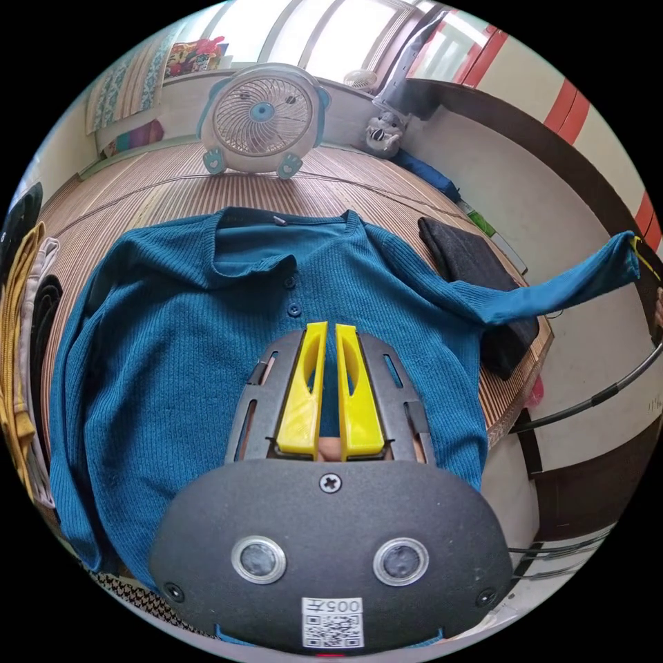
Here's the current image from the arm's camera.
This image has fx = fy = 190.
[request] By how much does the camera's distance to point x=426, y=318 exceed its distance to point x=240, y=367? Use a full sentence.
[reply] Measured from the camera, point x=426, y=318 sits behind point x=240, y=367 by 3.7 inches.
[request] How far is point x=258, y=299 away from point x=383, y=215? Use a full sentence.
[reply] Going straight from point x=258, y=299 to point x=383, y=215 covers 16.7 inches.
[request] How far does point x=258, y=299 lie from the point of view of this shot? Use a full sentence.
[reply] The z-distance from the camera to point x=258, y=299 is 8.5 inches.
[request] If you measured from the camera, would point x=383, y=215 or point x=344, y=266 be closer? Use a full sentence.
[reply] Looking at point x=383, y=215 and point x=344, y=266, the camera sits closer to point x=344, y=266.
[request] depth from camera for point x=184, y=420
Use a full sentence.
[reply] The camera sees point x=184, y=420 at a depth of 5.4 inches.
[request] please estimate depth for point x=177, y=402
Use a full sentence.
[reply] Seen from the camera, point x=177, y=402 lies at a depth of 5.5 inches.
